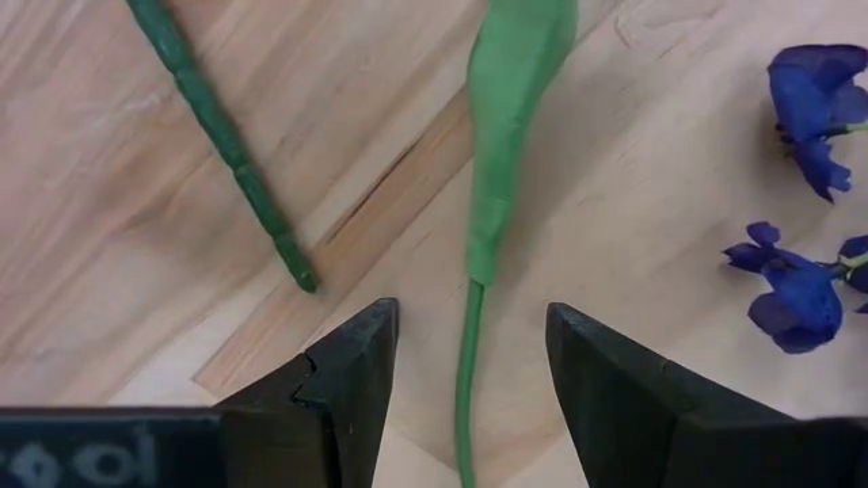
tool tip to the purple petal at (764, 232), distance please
Roughly 6.8 cm.
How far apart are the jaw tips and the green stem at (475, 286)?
Roughly 0.9 cm.
